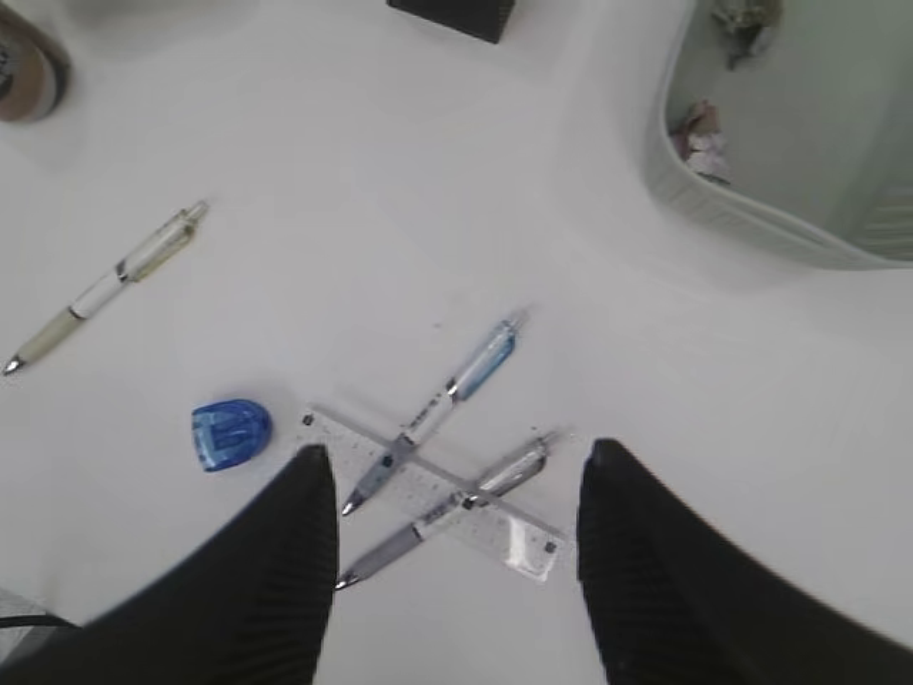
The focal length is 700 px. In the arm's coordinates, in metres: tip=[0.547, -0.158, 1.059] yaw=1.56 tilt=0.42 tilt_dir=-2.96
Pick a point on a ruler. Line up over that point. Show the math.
Ruler: at (500, 528)
Where the gripper would land: (483, 353)
Offset right in the picture ≈ 0.009 m
Offset up in the picture ≈ -0.095 m
Picture right, in the arm's axes = (cos(yaw), sin(yaw)) = (cos(1.56), sin(1.56)) = (0.011, 1.000)
Picture up, in the arm's axes = (-sin(yaw), cos(yaw)) = (-1.000, 0.011)
Move = offset right × picture right + offset up × picture up = 0.009 × (0.011, 1.000) + (-0.095) × (-1.000, 0.011) = (0.095, 0.008) m
Target = tip + move = (0.547, -0.158) + (0.095, 0.008) = (0.642, -0.150) m
Length of the move = √(0.095² + 0.008²) = 0.095 m
Lined up to begin with (within 0.02 m)? 0.095 ≥ 0.02, so no
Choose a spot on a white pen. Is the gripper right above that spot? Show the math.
White pen: at (176, 234)
Where the gripper would land: (483, 353)
Offset right in the picture ≈ -0.178 m
Offset up in the picture ≈ 0.068 m
Picture right, in the arm's axes = (cos(yaw), sin(yaw)) = (cos(1.56), sin(1.56)) = (0.011, 1.000)
Picture up, in the arm's axes = (-sin(yaw), cos(yaw)) = (-1.000, 0.011)
Move = offset right × picture right + offset up × picture up = -0.178 × (0.011, 1.000) + 0.068 × (-1.000, 0.011) = (-0.070, -0.177) m
Target = tip + move = (0.547, -0.158) + (-0.070, -0.177) = (0.477, -0.335) m
Length of the move = √((-0.070)² + (-0.177)²) = 0.190 m
Lined up (within 0.02 m)? 0.190 ≥ 0.02, so no
